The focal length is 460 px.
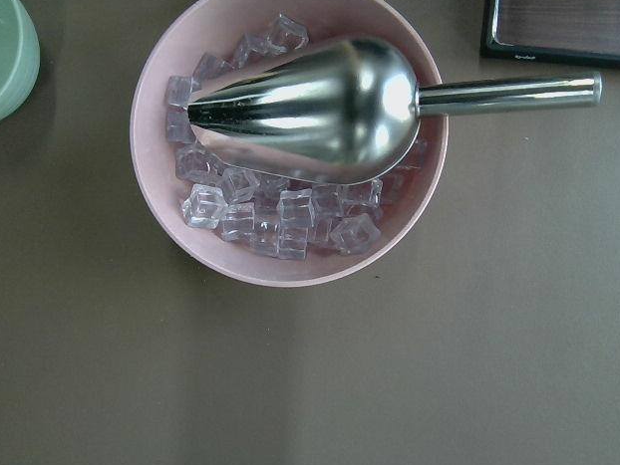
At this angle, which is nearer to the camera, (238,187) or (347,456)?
(238,187)

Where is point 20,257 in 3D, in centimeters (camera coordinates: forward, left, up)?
(39.5, 24.8, -2.1)

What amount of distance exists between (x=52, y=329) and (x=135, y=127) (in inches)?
8.15

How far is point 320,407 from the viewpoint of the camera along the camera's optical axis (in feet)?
1.22

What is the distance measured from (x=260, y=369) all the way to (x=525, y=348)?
212 millimetres

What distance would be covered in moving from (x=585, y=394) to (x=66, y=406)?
421 millimetres

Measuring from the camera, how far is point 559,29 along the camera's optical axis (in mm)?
362

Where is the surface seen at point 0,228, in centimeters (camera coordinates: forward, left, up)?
(39.7, 26.6, 0.3)

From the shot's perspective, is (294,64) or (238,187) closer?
(294,64)

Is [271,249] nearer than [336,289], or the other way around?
[271,249]

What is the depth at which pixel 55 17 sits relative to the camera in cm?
40.1

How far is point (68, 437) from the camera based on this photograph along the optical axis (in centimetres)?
38.6

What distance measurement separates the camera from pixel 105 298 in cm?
38.8

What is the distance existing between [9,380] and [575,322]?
0.47 metres

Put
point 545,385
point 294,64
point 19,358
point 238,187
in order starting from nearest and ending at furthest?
point 294,64 → point 238,187 → point 545,385 → point 19,358

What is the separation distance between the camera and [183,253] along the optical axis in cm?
38.6

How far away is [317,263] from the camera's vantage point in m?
0.32

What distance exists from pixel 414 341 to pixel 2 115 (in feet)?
1.23

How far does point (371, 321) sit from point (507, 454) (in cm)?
14.8

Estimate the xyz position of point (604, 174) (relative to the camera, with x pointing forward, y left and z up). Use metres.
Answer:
(0.363, -0.234, 0.046)

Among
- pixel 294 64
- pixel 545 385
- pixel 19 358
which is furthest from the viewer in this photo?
pixel 19 358

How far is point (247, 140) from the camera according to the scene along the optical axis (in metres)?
0.29

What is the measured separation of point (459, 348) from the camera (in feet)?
1.20
